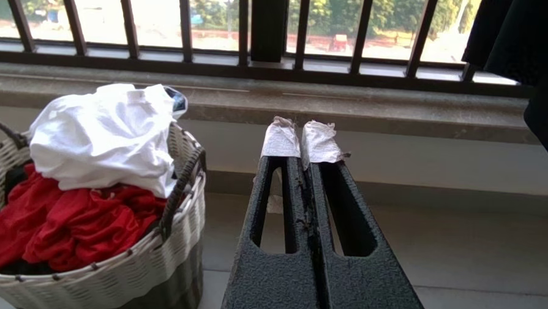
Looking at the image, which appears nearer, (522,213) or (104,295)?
(104,295)

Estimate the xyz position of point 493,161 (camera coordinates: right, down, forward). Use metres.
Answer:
(0.505, 0.014, 0.930)

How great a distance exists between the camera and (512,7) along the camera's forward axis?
1.296ft

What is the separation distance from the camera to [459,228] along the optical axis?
0.995 m

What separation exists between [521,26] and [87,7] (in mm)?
845

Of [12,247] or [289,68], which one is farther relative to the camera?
[289,68]

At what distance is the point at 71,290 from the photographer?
48.2cm

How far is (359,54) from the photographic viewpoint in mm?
872

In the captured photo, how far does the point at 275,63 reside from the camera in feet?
3.024

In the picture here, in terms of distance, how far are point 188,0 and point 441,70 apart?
588mm

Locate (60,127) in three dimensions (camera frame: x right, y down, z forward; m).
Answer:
(-0.305, -0.039, 0.564)

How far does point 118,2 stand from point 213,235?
0.569 metres

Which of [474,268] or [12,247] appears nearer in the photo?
[12,247]

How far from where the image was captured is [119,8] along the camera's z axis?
2.884ft

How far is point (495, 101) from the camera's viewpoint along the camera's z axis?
90.8 centimetres

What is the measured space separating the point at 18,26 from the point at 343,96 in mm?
743

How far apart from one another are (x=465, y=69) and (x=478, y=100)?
7.7 centimetres

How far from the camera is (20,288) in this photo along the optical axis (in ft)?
1.545

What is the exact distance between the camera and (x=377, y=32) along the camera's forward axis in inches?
34.96

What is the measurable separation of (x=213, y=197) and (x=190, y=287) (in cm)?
35.2

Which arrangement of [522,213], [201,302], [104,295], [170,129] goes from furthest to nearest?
[522,213] > [201,302] > [170,129] > [104,295]

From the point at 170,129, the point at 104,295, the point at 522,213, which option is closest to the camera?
the point at 104,295

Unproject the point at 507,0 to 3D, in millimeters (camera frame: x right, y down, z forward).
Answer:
(261, -172, 446)
